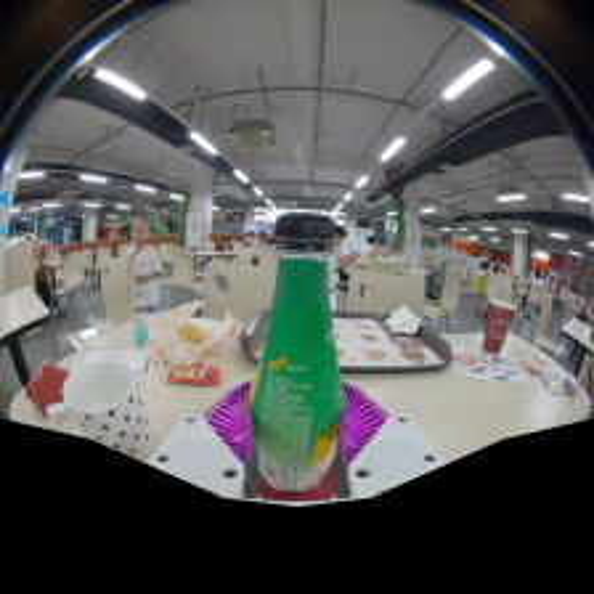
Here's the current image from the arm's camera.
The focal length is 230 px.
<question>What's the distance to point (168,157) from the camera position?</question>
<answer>The camera is 4.21 metres from point (168,157).</answer>
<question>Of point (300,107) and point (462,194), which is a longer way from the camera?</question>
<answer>Point (462,194) lies farther out.</answer>
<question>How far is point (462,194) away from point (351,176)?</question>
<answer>Close to 3.16 metres.</answer>
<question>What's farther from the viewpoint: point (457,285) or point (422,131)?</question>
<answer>Point (422,131) sits farther back.</answer>
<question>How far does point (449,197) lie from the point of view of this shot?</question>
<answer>Looks like 4.98 metres.</answer>
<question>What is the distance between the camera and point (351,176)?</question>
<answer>About 5.55 metres.</answer>
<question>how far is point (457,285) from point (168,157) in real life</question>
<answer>Around 6.17 metres.</answer>
